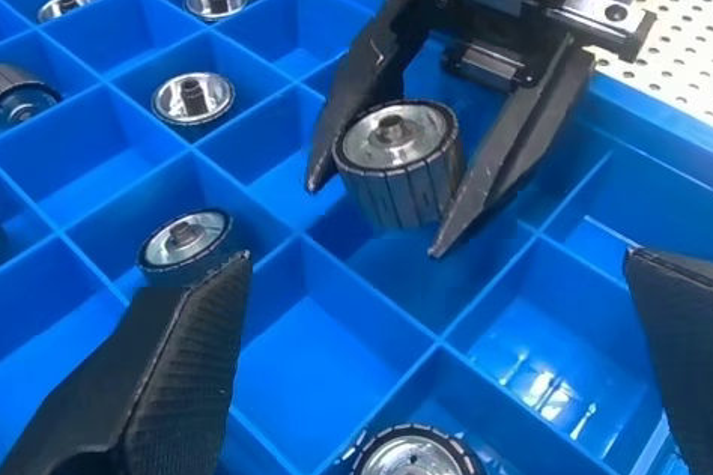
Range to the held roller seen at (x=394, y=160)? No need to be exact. Seen from the camera, the held roller seen at (x=394, y=160) lies at a depth of 0.16 meters.
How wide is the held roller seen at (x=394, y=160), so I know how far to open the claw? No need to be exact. The real-world width of the held roller seen at (x=394, y=160) is close to 0.03 meters.
